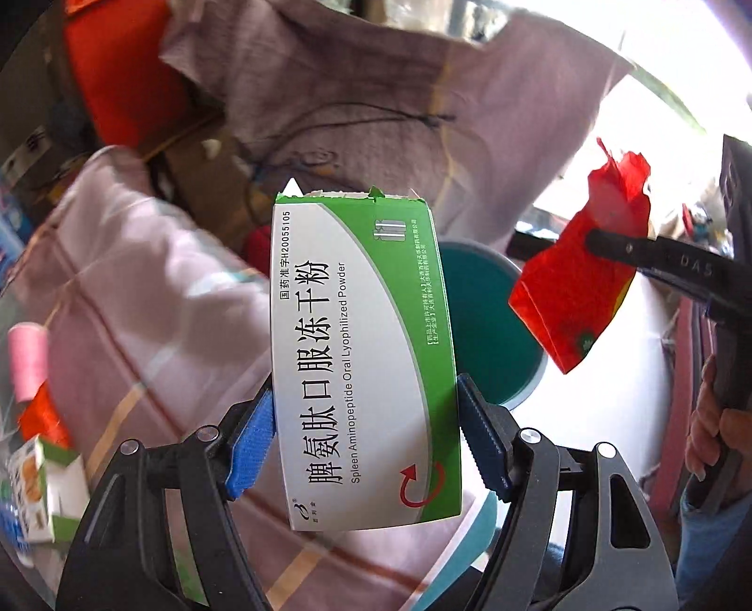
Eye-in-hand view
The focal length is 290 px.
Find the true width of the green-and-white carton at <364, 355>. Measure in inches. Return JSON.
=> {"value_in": 2.8}
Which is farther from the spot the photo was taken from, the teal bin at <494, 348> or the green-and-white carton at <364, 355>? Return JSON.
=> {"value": "teal bin"}
